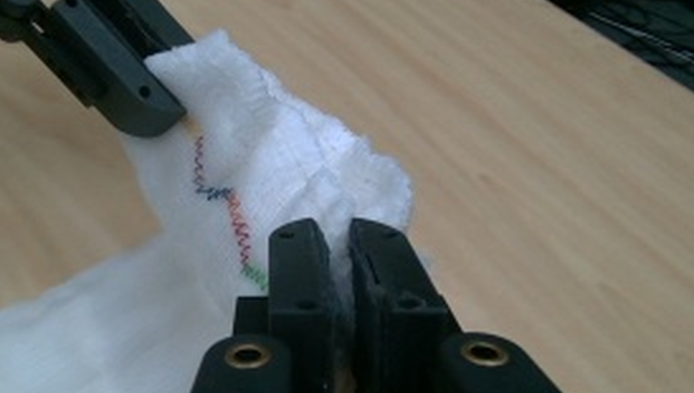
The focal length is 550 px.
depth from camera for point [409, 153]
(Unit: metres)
Roughly 0.294 metres from the viewpoint.

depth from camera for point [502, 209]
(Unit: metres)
Roughly 0.280 metres from the viewpoint.

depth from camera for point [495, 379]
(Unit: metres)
Roughly 0.064 metres from the viewpoint.

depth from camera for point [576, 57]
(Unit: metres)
Roughly 0.387 metres from the viewpoint.

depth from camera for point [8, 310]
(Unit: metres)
Roughly 0.195 metres from the viewpoint.

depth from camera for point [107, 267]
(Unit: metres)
Roughly 0.215 metres from the viewpoint.

